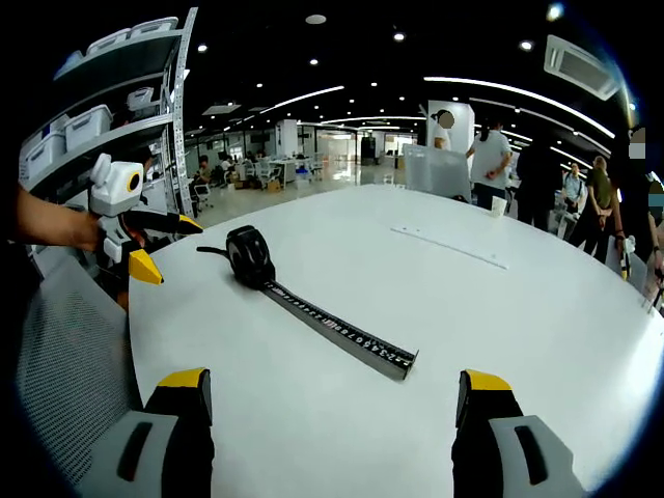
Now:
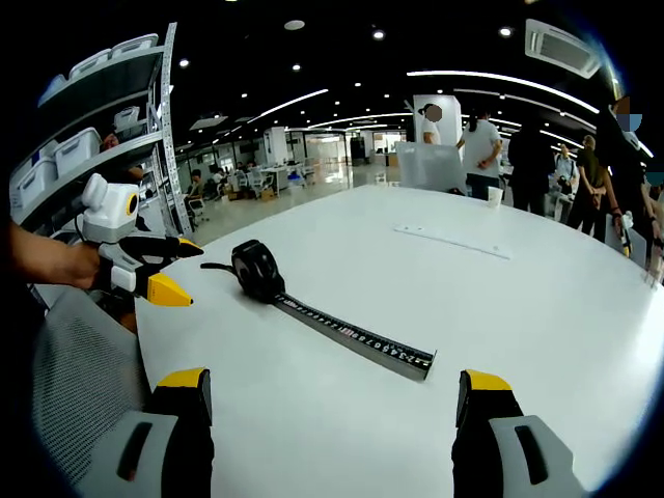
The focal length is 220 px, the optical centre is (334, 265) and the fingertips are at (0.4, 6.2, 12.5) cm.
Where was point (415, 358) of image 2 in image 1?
[396, 357]
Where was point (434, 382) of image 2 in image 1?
[413, 383]
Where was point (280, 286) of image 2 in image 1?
[271, 274]
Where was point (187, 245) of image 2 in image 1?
[187, 223]
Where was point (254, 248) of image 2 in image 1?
[248, 233]
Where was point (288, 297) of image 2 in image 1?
[277, 285]
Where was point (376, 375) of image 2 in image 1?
[357, 370]
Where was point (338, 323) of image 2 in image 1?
[323, 314]
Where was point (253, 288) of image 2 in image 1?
[244, 274]
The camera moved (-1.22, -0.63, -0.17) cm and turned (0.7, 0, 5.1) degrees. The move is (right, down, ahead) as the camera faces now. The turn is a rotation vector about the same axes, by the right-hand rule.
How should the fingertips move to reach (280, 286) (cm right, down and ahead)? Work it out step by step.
In image 1: (271, 274)
Lens distortion: small
With the camera's turn undone = (271, 274) rotated by (-0.7, 0, -5.1) degrees = (272, 282)
Parallax in x = 272 - 280 = -8 px, too small to triangulate
Depth by eye ~ 31.8 cm
Right of the camera ~ -8.0 cm
Down from the camera ~ 3.2 cm
Offset = (right, down, depth) - fingertips = (-8.0, 3.2, 31.8) - (0.4, 6.2, 12.5) = (-8.4, -3.0, 19.3) cm
Would closing now pinch that exact spot? no
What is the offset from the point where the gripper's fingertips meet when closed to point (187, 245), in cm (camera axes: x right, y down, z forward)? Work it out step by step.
In image 1: (187, 223)
Lens distortion: too large to triangulate
Depth by eye ~ 26.1 cm
Right of the camera ~ -20.9 cm
Down from the camera ~ -2.9 cm
Offset = (right, down, depth) - fingertips = (-20.9, -2.9, 26.1) - (0.4, 6.2, 12.5) = (-21.3, -9.1, 13.6) cm
Would closing now pinch that exact spot? no
